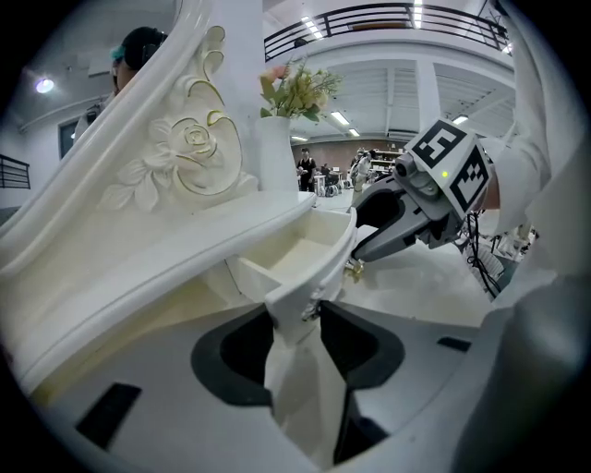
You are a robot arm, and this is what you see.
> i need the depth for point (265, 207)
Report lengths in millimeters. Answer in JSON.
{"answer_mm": 160}
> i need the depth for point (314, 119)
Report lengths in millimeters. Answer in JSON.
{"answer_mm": 227}
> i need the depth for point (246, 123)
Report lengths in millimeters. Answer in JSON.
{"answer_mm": 239}
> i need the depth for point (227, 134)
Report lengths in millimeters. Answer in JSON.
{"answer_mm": 177}
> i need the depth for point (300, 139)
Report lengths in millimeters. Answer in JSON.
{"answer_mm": 4374}
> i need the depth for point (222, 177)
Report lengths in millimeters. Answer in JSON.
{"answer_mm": 195}
